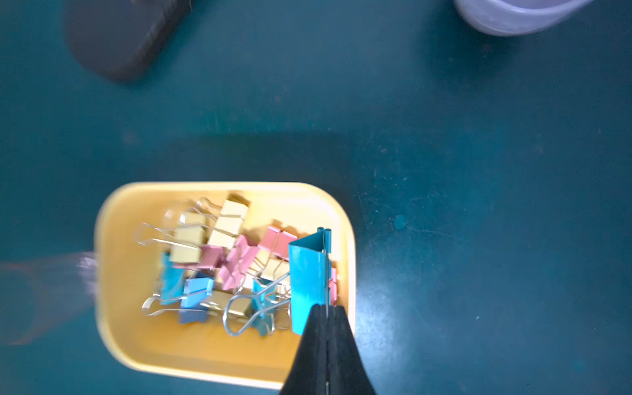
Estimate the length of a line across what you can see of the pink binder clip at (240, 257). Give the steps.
True size ≈ 5.9 cm
Endpoints: (224, 289), (250, 241)
Size in pixels = √((250 − 224)² + (289 − 241)²) = 55 px
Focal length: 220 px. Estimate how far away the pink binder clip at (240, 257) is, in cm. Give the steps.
Depth = focal length × true size / size in pixels = 220 × 5.9 / 55 = 23.6 cm
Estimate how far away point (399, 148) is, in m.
0.239
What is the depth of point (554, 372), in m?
0.219
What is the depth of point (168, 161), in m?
0.278
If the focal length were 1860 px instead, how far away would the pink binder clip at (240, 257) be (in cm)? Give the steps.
Depth = focal length × true size / size in pixels = 1860 × 5.9 / 55 = 199.5 cm
